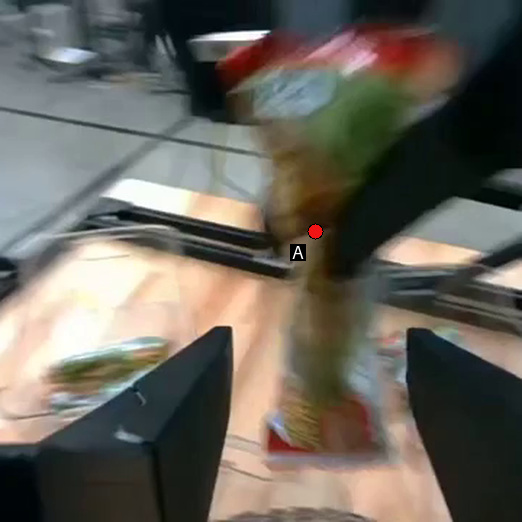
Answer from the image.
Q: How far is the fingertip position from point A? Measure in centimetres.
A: 2.8
